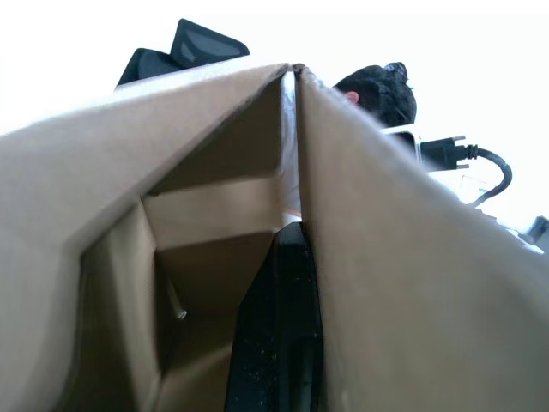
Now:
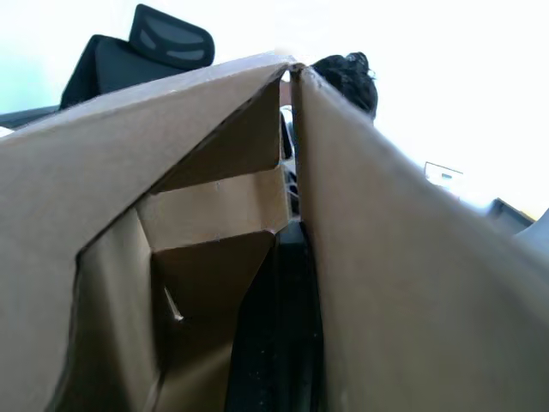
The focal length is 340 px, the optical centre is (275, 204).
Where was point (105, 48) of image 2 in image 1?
[147, 60]
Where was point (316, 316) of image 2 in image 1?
on the gripper
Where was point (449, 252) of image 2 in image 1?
on the gripper
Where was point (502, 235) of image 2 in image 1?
on the gripper
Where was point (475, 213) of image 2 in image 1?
on the gripper
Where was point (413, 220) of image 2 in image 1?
on the gripper
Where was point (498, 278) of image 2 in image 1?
on the gripper
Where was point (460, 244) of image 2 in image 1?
on the gripper
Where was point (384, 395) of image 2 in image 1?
on the gripper
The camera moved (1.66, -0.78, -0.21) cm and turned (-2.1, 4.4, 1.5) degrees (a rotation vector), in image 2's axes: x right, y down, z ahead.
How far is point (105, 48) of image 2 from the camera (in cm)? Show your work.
In image 1: (147, 60)
Lens distortion: small
Corrected for the turn = (147, 60) rotated by (2.1, -4.4, -1.5) degrees = (110, 44)
Parallax in x = 110 − 105 = 5 px, too small to triangulate
Depth ≈ 89.9 cm
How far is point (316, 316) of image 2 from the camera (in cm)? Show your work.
In image 1: it moves with the camera, so can't triangulate
Depth ≈ 6.2 cm
